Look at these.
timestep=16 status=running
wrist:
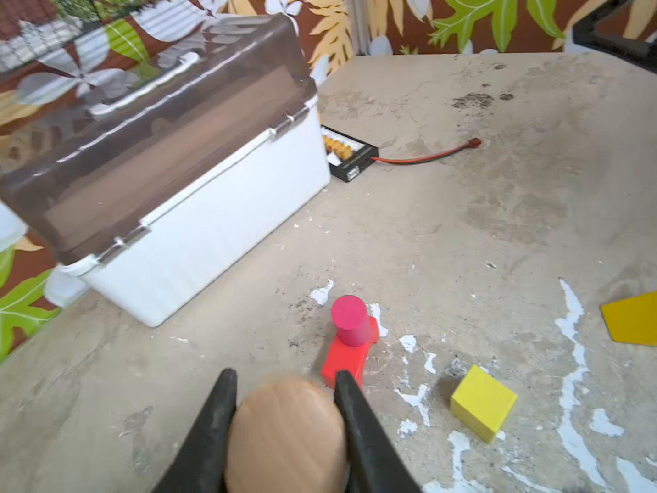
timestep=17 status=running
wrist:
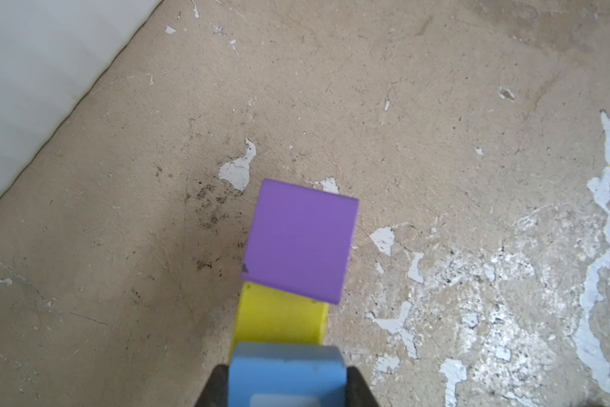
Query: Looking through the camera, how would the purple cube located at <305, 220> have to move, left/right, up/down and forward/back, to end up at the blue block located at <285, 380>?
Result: 0.6 centimetres to the left, 3.7 centimetres down, 1.4 centimetres back
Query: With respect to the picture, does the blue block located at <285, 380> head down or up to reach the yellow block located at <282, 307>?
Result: Up
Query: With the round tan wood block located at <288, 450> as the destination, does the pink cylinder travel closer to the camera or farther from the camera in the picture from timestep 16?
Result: Closer
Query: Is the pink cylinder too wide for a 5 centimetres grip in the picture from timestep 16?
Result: Nope
